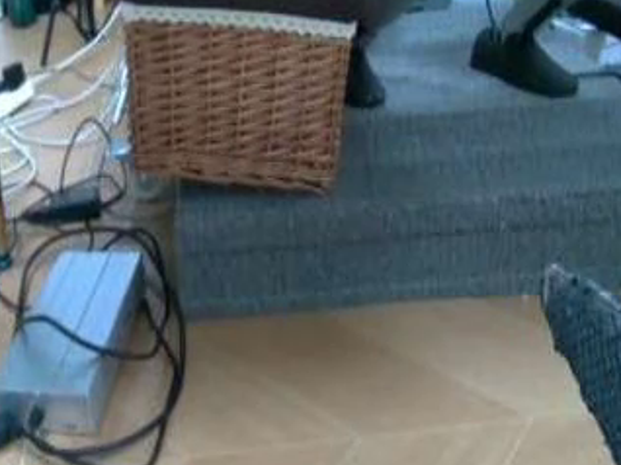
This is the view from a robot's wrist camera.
The depth of pixel (40,22) is 210.8 cm.
The depth of pixel (543,169) is 97.6 cm.
The depth of pixel (512,403) is 80.2 cm.
The depth of pixel (409,84) is 121.9 cm.
